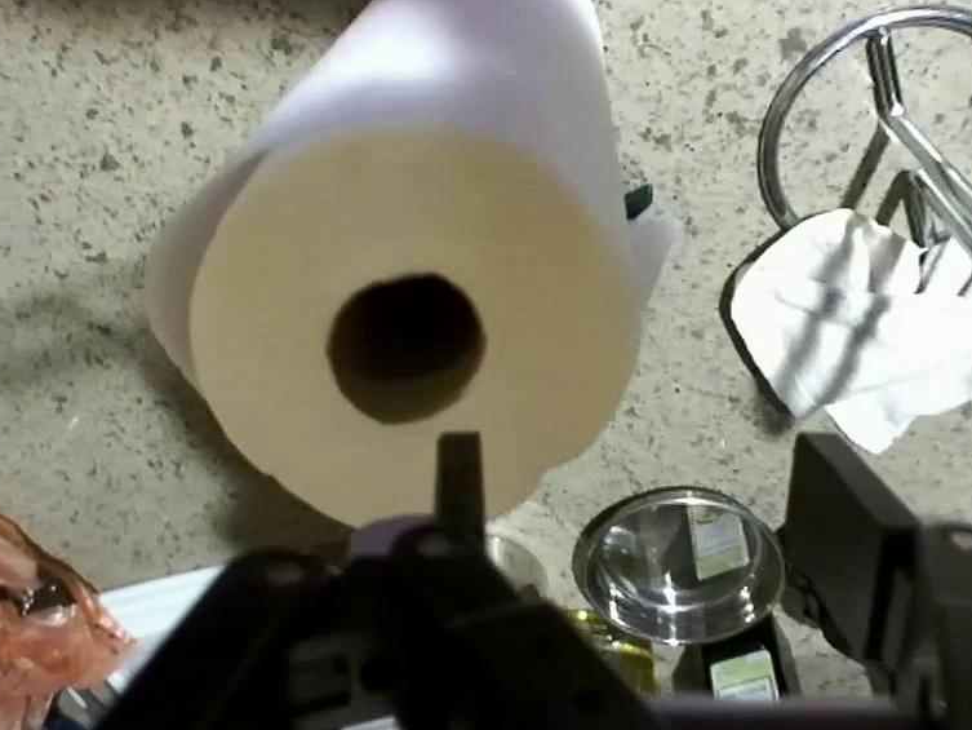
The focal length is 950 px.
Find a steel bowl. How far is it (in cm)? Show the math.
Location: (680, 561)
Edges: (572, 565), (781, 565)
Apparent size = 781 − 572 = 209 px
Actual size ≈ 13.7 cm
Distance = focal length × actual size / apparent size = 950 × 13.7 / 209 = 62.3 cm
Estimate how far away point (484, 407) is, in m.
0.255
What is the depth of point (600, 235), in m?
0.227
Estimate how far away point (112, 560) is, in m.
0.706
